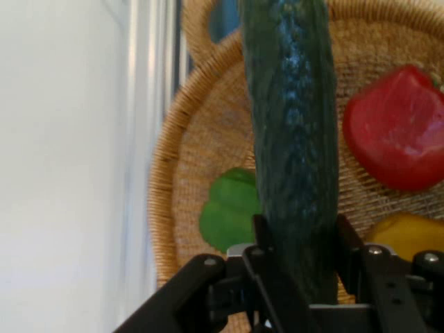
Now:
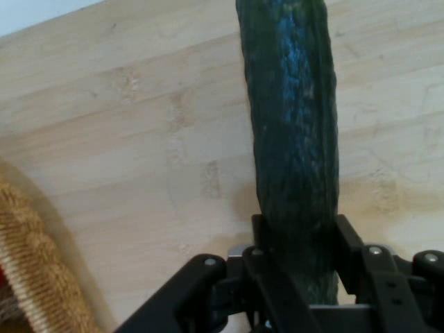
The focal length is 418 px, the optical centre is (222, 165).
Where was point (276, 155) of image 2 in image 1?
moved
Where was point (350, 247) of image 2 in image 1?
on the gripper
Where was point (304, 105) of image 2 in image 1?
moved
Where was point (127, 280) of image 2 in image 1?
out of view
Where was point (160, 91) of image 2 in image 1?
out of view
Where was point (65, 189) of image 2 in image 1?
out of view
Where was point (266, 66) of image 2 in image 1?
moved
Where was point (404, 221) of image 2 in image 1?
out of view
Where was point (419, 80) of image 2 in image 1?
out of view
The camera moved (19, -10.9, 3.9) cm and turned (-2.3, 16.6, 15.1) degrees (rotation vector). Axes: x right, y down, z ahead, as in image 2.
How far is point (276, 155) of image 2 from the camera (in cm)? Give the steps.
In image 1: it moved, so can't triangulate
Depth ≈ 15.5 cm
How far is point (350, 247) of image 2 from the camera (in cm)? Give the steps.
In image 1: it moves with the camera, so can't triangulate
Depth ≈ 14.4 cm
